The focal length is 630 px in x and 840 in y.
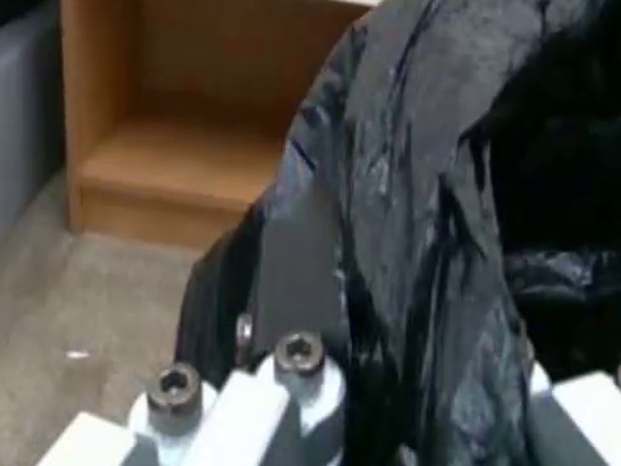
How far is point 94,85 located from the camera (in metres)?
0.84

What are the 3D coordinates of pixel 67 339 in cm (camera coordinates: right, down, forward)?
(-26.7, 8.8, 68.5)

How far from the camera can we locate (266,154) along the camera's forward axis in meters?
0.93

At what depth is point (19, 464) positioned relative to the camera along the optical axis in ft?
1.83

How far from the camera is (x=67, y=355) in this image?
0.67 m

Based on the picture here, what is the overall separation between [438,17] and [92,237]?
2.544 feet

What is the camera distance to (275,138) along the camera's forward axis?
97.3 centimetres

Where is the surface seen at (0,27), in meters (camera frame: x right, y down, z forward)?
(-0.397, -0.198, 0.788)

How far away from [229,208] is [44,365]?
0.902ft

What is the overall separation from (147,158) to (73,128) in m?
0.11

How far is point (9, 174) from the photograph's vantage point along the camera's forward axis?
0.78 metres

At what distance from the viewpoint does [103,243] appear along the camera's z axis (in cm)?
82.6

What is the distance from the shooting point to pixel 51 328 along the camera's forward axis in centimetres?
69.5

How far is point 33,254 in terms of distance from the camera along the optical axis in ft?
2.59

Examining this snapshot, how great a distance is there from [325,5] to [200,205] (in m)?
0.36

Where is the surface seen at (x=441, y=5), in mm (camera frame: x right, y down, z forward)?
(28, -37, 134)
